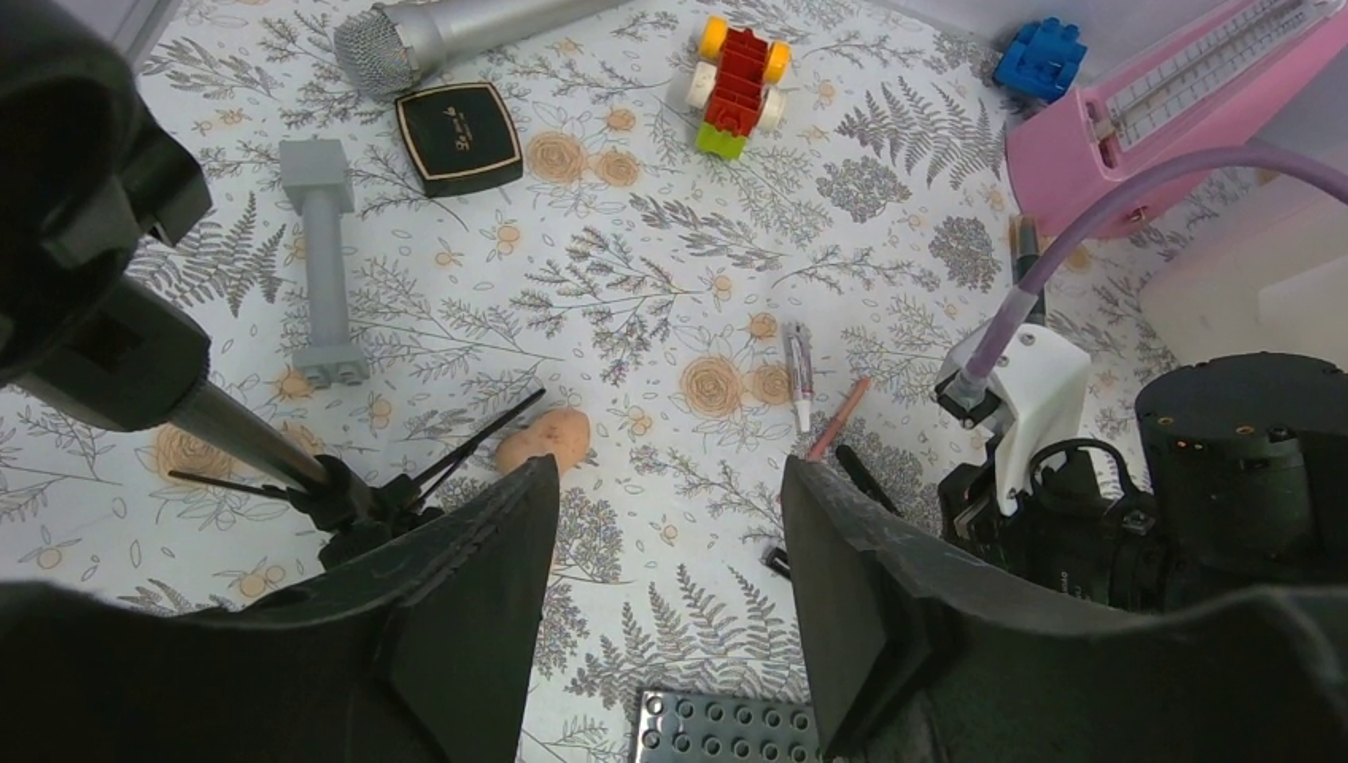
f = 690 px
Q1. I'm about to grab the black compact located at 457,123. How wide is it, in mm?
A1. 64 millimetres

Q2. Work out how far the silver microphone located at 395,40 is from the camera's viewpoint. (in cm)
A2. 39.7 centimetres

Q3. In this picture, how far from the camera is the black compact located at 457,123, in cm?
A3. 41.6 centimetres

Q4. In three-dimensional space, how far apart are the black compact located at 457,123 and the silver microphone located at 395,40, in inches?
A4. 2.2 inches

